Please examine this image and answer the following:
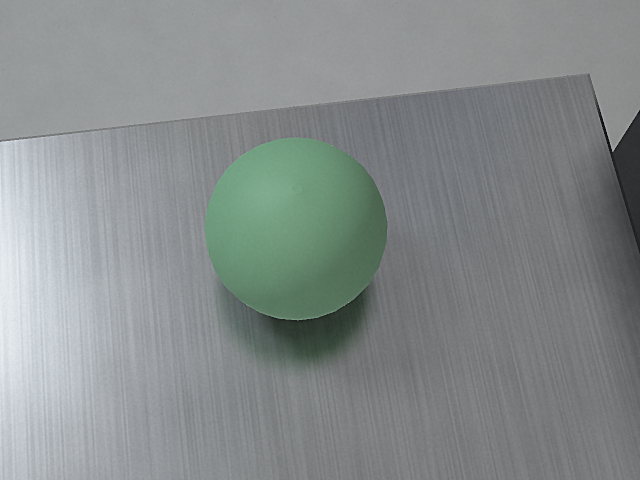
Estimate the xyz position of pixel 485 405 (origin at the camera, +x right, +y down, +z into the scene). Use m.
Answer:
(0.053, 0.053, 0.318)

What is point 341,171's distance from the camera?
291mm

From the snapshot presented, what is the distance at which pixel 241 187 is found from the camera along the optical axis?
0.948 feet

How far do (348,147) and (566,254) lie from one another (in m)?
0.09

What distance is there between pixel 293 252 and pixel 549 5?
130.2cm

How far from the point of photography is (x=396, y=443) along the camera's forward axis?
1.026 ft

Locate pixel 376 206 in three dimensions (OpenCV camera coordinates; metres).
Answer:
(0.017, -0.010, 0.296)

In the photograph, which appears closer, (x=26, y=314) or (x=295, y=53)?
(x=26, y=314)

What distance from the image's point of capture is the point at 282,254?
28.2 cm

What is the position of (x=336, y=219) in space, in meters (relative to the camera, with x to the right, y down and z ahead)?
(0.005, -0.006, 0.284)

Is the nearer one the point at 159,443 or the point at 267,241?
the point at 267,241

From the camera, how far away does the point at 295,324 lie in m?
0.33

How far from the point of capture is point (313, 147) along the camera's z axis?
0.30m

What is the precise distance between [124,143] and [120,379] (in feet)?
0.28

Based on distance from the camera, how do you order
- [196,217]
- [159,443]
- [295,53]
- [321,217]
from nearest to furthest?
[321,217], [159,443], [196,217], [295,53]

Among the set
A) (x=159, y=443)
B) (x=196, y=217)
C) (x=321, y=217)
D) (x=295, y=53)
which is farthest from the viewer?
(x=295, y=53)

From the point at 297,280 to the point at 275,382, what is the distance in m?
0.05

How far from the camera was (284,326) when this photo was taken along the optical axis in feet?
1.07

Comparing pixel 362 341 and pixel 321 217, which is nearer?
pixel 321 217

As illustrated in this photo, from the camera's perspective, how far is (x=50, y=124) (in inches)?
54.32

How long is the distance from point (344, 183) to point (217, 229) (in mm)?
40

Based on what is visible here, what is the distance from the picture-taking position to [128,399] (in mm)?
316
